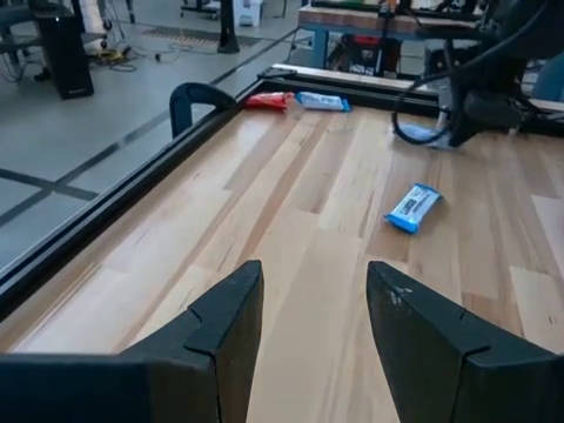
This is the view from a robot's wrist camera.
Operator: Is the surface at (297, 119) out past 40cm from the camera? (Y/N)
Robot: Y.
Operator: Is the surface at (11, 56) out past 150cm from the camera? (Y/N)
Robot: Y.
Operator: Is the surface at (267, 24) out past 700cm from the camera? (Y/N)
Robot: N.
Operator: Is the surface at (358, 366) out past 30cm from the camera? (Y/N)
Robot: N.
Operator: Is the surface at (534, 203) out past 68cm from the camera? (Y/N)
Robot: N.
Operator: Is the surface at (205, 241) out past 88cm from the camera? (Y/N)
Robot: N.
